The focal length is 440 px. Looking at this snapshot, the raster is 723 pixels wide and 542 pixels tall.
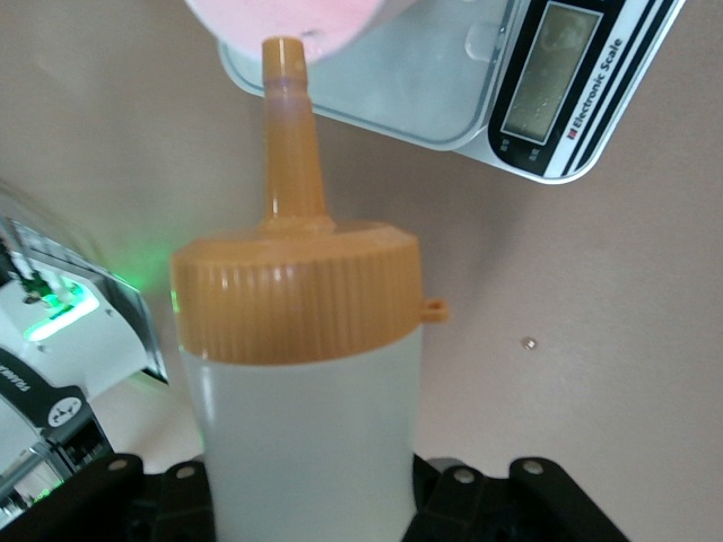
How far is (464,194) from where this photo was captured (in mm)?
258

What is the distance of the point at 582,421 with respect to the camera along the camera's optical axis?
0.31 metres

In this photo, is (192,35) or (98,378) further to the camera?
(98,378)

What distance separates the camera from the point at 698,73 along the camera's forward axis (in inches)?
7.10

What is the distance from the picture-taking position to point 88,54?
33.5 cm

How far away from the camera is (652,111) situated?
0.637 ft

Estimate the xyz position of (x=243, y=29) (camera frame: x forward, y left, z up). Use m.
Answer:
(0.125, 0.035, 0.070)

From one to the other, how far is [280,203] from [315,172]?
0.200ft

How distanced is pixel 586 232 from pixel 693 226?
0.154 feet

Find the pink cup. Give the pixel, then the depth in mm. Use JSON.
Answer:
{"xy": [297, 23], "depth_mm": 118}

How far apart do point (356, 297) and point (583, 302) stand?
0.740 feet

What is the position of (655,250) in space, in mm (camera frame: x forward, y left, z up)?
(226, -152, 12)

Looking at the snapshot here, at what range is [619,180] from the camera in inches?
8.48

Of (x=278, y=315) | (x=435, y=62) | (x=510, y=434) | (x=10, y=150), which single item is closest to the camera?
(x=278, y=315)

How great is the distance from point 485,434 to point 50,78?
480 mm

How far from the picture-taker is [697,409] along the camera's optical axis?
0.27 meters

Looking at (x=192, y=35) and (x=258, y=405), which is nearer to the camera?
(x=258, y=405)

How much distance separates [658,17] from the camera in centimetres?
16.2
